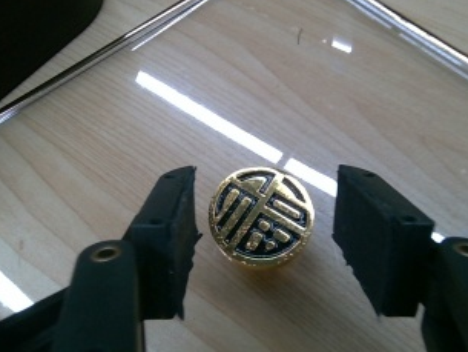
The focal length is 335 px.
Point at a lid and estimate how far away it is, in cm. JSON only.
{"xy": [387, 82], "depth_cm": 15.7}
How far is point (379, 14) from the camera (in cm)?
17.5
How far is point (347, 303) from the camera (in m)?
0.118
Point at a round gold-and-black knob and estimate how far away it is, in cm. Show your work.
Position in the image: (261, 217)
Opposite edges: (209, 217), (313, 217)
Span in the image = 313 - 209 = 104 px
Physical span ~ 3.2 cm
Depth = focal length * physical span / span in the image = 335 * 3.2 / 104 = 10.3 cm
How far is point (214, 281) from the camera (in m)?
0.124
